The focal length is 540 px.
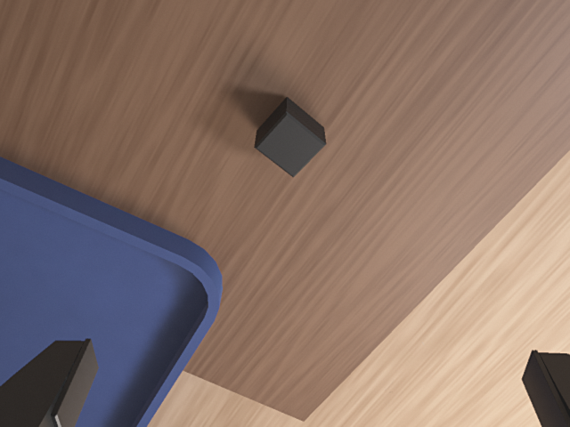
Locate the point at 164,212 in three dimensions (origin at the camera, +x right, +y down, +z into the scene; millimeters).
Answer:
(-67, -1, 298)

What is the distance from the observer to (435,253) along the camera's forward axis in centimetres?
31.0

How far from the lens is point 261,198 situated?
293 mm

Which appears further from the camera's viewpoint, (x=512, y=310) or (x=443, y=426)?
(x=443, y=426)

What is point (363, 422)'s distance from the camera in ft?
1.285

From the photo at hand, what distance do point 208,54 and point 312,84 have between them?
0.051m

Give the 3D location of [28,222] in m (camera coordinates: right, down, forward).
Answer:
(-0.142, 0.005, 0.299)

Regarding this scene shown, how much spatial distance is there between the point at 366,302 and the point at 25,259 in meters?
0.202

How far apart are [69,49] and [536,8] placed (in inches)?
8.40

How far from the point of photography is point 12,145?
0.279m

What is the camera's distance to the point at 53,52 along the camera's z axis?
9.99 inches

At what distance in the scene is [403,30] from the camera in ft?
0.809

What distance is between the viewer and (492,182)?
28.6cm

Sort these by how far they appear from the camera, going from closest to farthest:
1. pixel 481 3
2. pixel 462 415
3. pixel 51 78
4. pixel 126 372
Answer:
pixel 481 3 → pixel 51 78 → pixel 126 372 → pixel 462 415

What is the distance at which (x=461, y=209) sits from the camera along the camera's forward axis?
29.5 centimetres

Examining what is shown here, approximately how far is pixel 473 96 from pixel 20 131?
22.6 cm

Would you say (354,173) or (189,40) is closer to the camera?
(189,40)

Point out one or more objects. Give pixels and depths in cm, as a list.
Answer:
- tray (100,294): 32.5 cm
- block (289,137): 25.0 cm
